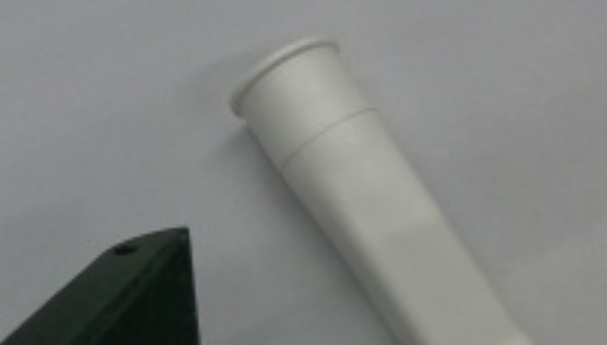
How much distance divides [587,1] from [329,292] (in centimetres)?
10.6

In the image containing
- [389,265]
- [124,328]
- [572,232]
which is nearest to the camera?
[124,328]

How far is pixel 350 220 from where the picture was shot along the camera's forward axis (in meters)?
0.127

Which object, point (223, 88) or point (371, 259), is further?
point (223, 88)

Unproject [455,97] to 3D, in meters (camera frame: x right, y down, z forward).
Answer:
(0.038, -0.018, 0.159)

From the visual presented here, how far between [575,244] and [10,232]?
12.5 centimetres

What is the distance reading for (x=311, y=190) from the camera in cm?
13.1

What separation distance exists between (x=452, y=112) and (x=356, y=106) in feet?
0.119

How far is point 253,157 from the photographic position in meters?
0.151

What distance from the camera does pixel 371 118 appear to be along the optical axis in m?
0.133

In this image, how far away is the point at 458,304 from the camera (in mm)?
122

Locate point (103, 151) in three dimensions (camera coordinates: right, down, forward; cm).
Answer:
(-4.3, -0.4, 15.0)

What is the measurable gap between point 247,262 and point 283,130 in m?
0.031

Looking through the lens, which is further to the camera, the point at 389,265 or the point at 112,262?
the point at 389,265

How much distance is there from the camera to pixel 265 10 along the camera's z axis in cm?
16.4

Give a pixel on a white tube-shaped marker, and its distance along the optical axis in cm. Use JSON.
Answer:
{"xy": [395, 247], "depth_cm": 12.4}

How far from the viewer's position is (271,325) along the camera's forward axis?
13.9cm

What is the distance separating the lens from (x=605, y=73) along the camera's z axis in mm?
164
